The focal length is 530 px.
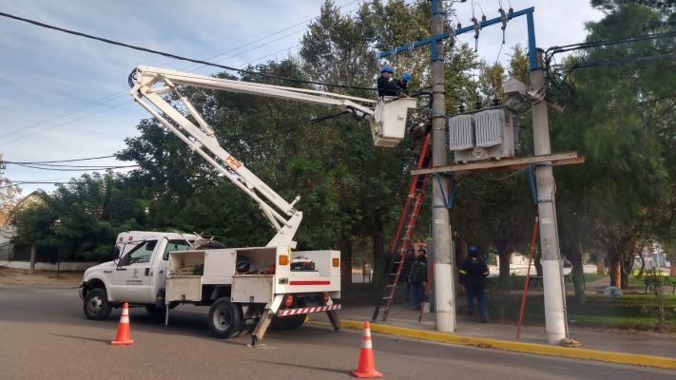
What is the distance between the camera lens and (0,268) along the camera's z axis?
36.8m

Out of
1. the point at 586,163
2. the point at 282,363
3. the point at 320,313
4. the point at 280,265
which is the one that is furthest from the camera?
the point at 320,313

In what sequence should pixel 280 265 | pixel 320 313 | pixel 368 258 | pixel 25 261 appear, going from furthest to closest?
pixel 368 258
pixel 25 261
pixel 320 313
pixel 280 265

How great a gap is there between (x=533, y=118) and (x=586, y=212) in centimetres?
533

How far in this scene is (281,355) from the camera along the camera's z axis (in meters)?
8.77

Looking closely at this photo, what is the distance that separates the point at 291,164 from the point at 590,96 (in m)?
7.58

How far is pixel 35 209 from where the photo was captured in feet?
110

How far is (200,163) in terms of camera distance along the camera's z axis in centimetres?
1647

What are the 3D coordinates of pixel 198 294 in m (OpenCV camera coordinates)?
(-2.87, 2.14, 10.94)

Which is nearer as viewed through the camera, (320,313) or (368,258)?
(320,313)

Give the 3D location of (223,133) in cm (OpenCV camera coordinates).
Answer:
(-341, -169, 1591)

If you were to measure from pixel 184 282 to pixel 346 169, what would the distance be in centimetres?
640

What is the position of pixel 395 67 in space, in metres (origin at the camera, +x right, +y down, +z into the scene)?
(2.15, -4.60, 20.03)

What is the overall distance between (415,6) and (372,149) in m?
11.5

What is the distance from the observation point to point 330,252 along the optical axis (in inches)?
441

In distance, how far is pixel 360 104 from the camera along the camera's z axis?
1305cm

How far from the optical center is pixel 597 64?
10.7m

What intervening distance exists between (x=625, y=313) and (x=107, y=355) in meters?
13.0

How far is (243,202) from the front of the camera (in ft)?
47.3

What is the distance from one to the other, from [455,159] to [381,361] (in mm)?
4971

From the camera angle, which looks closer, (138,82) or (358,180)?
(138,82)

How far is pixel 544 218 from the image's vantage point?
34.0ft
